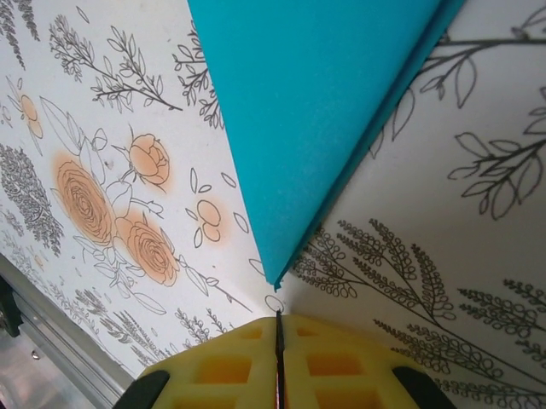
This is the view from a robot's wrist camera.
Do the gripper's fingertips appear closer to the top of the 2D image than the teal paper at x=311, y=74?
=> no
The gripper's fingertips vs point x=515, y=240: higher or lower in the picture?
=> lower
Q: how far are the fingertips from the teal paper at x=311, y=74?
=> about 68 millimetres
